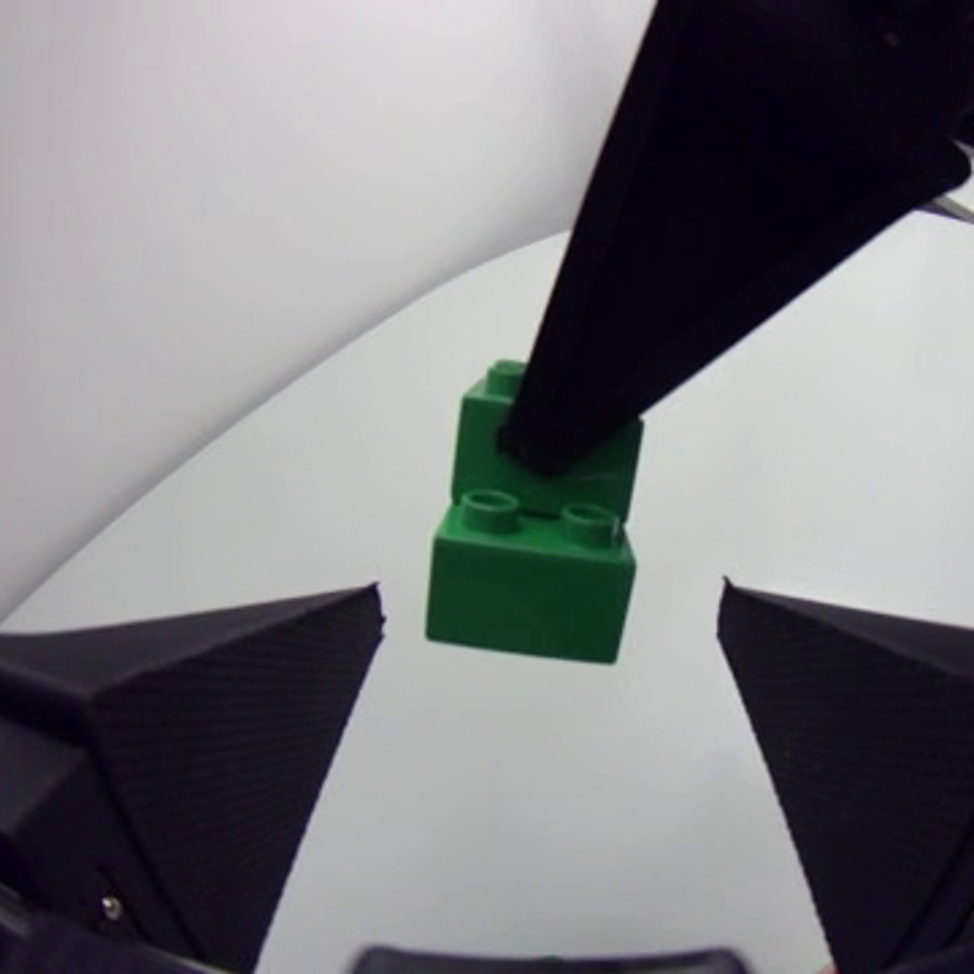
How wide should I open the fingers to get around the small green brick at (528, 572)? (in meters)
0.031 m
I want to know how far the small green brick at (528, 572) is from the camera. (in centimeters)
9.6 cm
